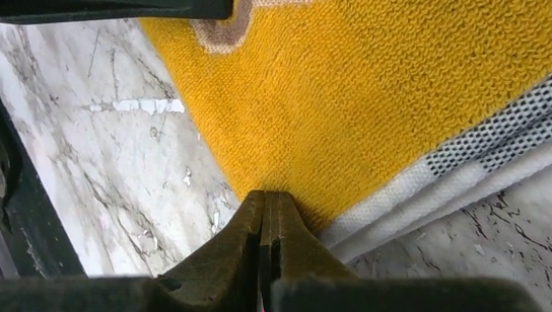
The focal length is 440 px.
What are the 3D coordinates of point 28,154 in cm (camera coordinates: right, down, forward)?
(-18.6, -0.1, 33.5)

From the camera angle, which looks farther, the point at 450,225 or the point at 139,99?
the point at 139,99

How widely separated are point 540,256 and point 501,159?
0.094 feet

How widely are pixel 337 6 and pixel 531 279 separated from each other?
8.3 centimetres

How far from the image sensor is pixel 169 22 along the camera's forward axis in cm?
16.5

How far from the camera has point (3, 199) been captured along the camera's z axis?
376mm

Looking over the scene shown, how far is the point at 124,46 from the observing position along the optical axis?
212 millimetres

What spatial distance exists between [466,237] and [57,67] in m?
0.254

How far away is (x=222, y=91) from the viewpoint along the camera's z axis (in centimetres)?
15.2

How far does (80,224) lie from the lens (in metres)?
0.291

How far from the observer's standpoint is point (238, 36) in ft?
0.464

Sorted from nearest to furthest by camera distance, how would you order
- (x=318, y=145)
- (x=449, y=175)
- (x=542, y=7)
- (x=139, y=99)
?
(x=542, y=7) < (x=449, y=175) < (x=318, y=145) < (x=139, y=99)

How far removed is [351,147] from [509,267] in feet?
0.162

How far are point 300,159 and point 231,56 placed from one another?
43 mm

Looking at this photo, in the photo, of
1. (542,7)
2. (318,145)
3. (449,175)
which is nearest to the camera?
(542,7)

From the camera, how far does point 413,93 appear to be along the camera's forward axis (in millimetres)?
103

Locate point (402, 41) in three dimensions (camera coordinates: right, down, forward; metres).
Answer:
(0.030, -0.027, 0.102)

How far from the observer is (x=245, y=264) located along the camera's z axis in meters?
0.088

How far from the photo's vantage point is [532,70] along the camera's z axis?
0.084 meters

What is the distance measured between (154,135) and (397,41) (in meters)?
0.137

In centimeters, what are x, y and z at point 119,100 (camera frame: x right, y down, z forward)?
(-8.0, -2.8, 22.6)

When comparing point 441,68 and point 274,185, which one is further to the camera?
point 274,185
